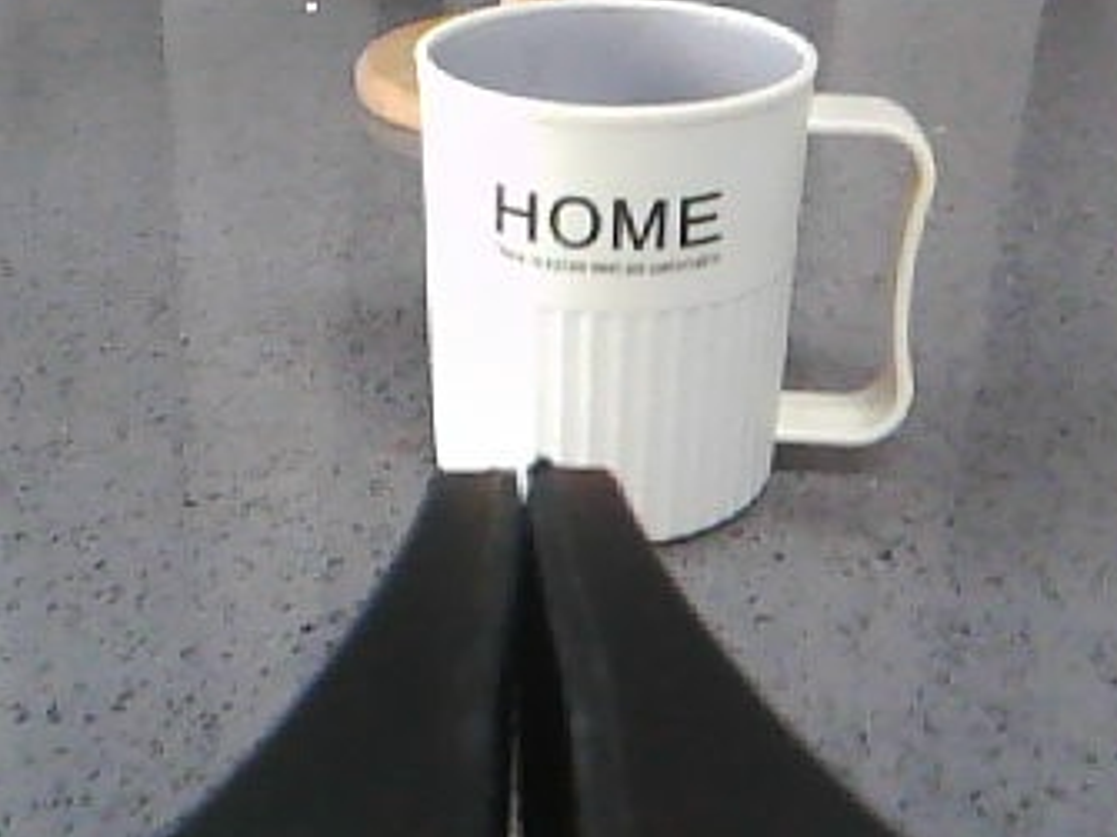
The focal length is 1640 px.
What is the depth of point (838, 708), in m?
0.295
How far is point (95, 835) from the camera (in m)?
0.268
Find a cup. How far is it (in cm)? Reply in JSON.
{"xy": [611, 138], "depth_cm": 30.2}
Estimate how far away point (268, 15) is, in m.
0.707
